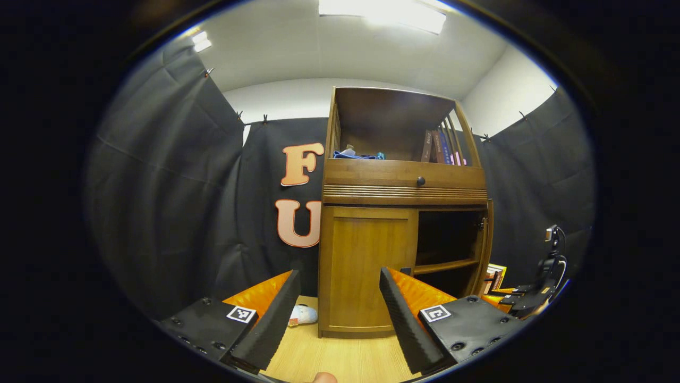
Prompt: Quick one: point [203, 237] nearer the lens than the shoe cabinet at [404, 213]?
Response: no

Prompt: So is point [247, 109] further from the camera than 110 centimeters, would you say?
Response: yes

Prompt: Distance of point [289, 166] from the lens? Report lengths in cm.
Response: 105.8

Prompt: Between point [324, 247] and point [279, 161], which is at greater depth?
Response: point [279, 161]

